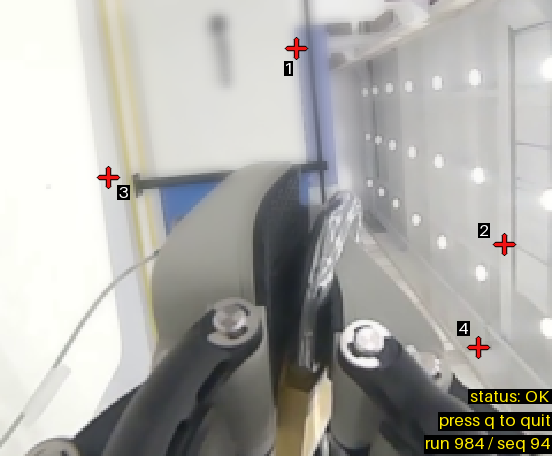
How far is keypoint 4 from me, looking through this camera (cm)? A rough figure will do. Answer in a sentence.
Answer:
Its depth is about 985cm.
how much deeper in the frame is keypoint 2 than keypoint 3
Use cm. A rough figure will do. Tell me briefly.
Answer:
Something like 594cm.
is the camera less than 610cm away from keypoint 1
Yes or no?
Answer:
Yes
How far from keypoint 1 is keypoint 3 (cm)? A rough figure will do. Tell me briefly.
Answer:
Approximately 138cm.
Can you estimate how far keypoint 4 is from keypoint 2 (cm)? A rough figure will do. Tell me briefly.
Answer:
About 227cm, straight-line.
